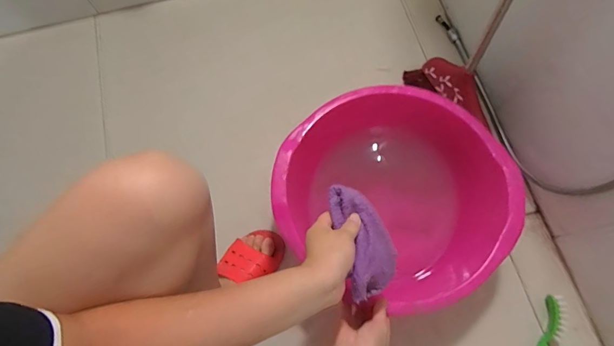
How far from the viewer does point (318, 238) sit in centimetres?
44.3

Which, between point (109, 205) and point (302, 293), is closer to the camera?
point (109, 205)

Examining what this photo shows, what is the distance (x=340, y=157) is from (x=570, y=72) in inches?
17.45

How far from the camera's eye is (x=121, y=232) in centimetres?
33.1

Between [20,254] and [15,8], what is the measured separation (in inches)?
37.41

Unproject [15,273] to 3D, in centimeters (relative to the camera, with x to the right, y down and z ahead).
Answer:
(-25.8, 8.9, 32.7)

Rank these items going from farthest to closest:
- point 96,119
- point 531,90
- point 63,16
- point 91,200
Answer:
point 96,119, point 63,16, point 531,90, point 91,200

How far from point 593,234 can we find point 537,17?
407mm

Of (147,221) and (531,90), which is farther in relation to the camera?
(531,90)

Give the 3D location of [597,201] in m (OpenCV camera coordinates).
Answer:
(0.506, 0.049, 0.644)

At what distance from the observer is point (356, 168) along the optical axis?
0.836 m

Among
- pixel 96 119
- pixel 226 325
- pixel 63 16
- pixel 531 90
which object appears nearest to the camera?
pixel 226 325

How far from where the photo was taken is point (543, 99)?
722 mm

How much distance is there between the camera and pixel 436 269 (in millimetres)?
733

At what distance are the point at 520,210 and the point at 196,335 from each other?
522 millimetres

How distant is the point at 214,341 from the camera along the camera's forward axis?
0.353 m

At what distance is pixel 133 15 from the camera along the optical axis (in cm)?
104.6

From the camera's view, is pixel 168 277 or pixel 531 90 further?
pixel 531 90

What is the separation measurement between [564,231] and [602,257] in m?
0.078

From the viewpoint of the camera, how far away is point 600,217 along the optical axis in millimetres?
649

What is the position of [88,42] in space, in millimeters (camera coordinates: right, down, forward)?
(-629, -376, 1064)

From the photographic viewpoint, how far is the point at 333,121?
71.2 cm

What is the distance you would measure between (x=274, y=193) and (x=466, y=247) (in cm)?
39.1
